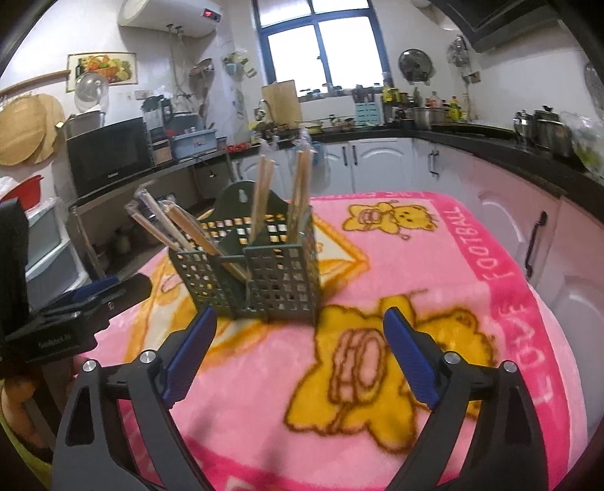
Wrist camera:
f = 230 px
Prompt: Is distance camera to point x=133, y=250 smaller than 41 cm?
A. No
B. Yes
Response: A

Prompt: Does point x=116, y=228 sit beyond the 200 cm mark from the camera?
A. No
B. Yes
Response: A

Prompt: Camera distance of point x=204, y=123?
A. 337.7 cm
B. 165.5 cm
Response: B

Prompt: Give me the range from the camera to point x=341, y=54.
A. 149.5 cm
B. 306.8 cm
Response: A

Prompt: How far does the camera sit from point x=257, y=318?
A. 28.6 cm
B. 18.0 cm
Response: A

